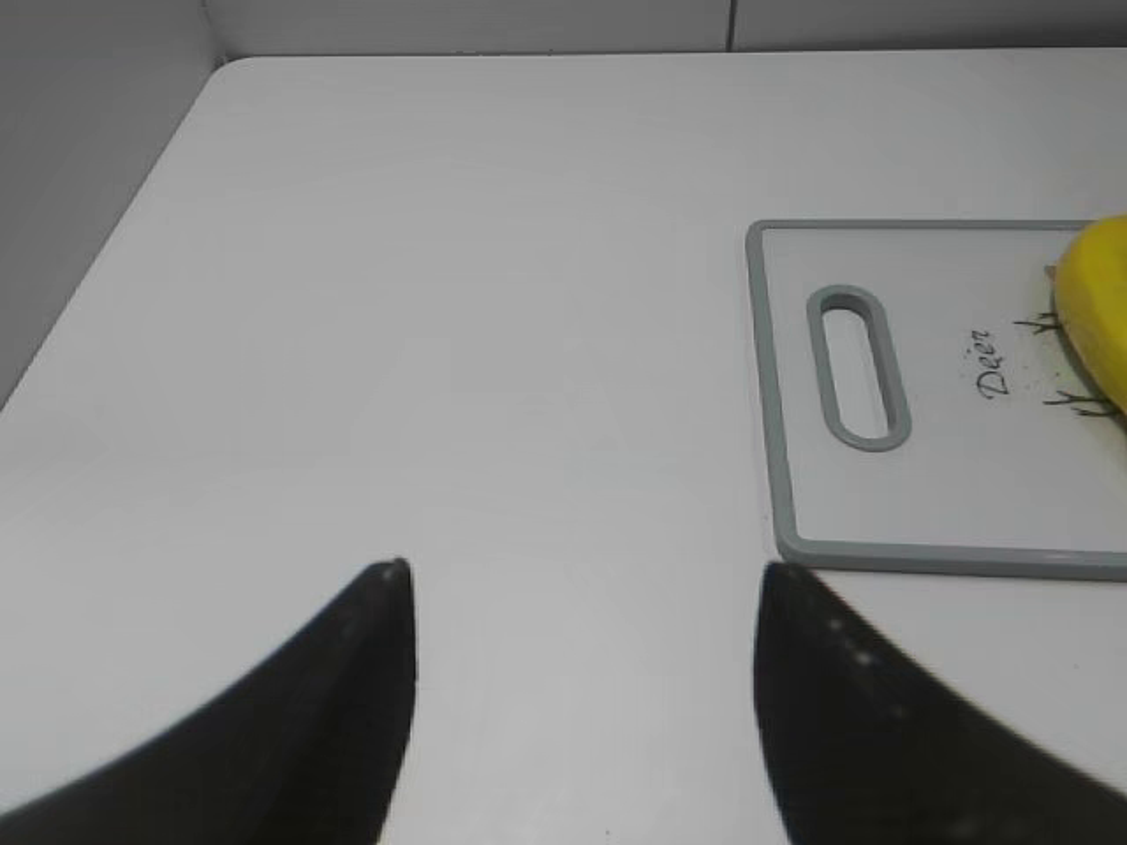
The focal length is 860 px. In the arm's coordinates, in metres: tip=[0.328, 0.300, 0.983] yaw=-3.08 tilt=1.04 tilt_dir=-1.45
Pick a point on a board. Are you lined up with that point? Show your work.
Board: pixel (934, 477)
Where the gripper would land if lowered straight down: below the image
Offset right in the image ≈ 0.142 m
Offset up in the image ≈ 0.167 m
Image right, in the arm's axes = (cos(yaw), sin(yaw)) = (cos(-3.08), sin(-3.08)) = (-0.998, -0.062)
Image up, in the arm's axes = (-sin(yaw), cos(yaw)) = (0.062, -0.998)
Move = offset right × image right + offset up × image up = 0.142 × (-0.998, -0.062) + 0.167 × (0.062, -0.998) = (-0.131, -0.175) m
Goal = tip + move = (0.328, 0.300) + (-0.131, -0.175) = (0.197, 0.125) m
Distance to move = √((-0.131)² + (-0.175)²) = 0.219 m
Lined up (within 0.02 m)? 0.219 ≥ 0.02, so no
